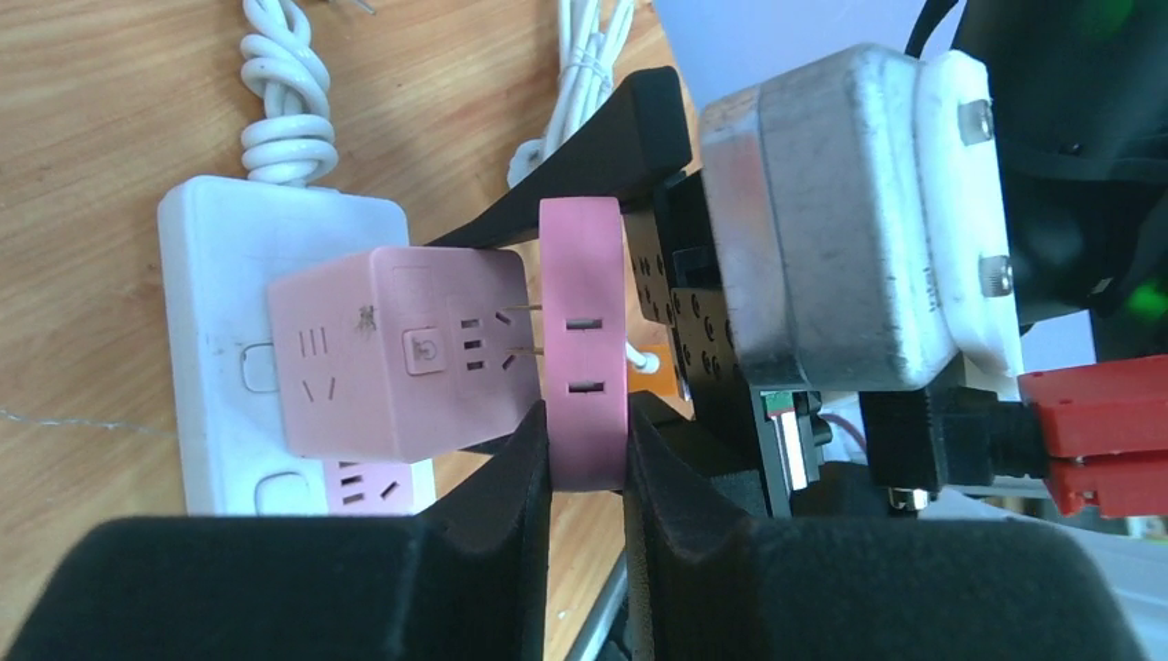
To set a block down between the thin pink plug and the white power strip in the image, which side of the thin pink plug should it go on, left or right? left
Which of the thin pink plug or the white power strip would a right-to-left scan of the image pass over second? the white power strip
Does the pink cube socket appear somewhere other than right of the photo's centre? yes
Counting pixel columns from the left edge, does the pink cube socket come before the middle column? yes
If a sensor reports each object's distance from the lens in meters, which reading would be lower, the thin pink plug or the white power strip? the thin pink plug
